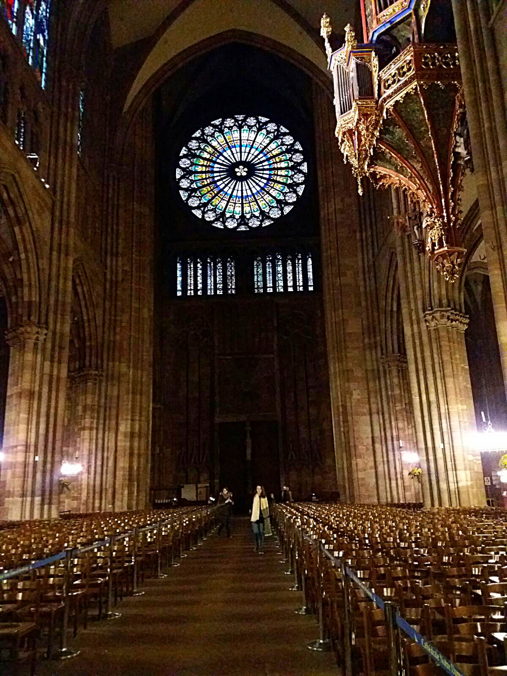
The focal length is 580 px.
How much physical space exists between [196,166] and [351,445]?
19.3 metres

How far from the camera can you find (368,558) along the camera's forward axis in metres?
5.11

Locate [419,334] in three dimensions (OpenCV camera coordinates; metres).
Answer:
(4.63, -0.10, 16.03)

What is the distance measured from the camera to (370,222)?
22.1m

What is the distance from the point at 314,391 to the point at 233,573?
70.3 feet

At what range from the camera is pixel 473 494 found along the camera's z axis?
1436 centimetres

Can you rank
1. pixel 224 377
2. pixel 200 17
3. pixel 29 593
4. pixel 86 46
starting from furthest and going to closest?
1. pixel 224 377
2. pixel 200 17
3. pixel 86 46
4. pixel 29 593

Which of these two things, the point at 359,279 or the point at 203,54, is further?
the point at 203,54

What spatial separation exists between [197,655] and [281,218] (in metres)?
29.4

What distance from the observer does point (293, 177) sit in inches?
1291

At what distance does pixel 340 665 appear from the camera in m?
4.32

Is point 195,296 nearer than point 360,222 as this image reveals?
No

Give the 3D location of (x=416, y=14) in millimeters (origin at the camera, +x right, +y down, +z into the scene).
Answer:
(3041, -6038, 10742)

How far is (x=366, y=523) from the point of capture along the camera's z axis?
8812 mm

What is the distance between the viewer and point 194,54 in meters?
25.0

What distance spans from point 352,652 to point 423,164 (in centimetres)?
975

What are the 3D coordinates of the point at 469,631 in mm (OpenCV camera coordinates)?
(1115, 1516, 2969)

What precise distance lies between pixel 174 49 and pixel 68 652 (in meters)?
24.9

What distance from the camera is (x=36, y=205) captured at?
16062mm

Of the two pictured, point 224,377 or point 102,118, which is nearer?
point 102,118

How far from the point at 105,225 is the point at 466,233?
13563mm

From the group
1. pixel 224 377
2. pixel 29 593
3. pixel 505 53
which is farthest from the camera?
pixel 224 377

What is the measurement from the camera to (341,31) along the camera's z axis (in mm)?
23875
